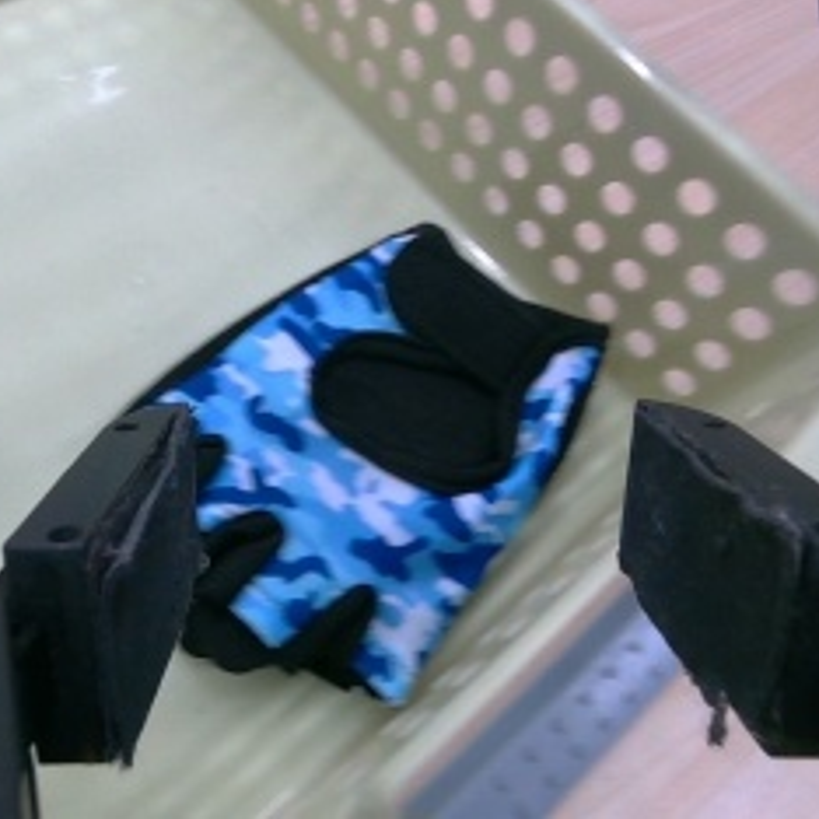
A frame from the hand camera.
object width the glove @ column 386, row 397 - 9.1 cm
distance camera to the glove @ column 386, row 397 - 19.5 cm
